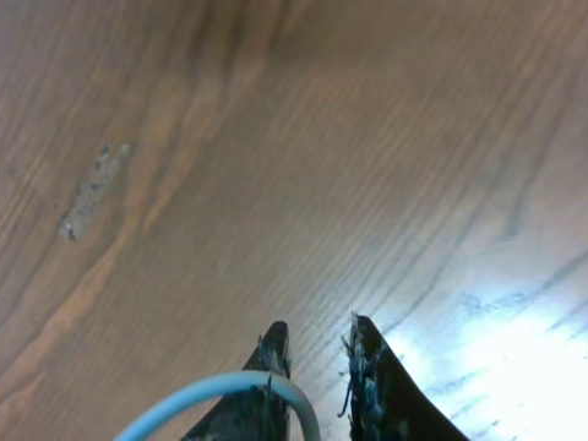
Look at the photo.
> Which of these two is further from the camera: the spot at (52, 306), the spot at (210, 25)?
the spot at (52, 306)
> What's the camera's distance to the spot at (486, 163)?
227mm
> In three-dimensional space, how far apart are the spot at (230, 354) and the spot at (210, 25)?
213mm
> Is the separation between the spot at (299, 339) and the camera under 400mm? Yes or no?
yes
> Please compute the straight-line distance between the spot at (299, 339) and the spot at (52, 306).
181mm
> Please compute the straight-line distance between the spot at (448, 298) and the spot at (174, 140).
200mm
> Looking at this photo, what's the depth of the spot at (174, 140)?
257mm
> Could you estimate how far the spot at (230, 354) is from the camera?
275mm
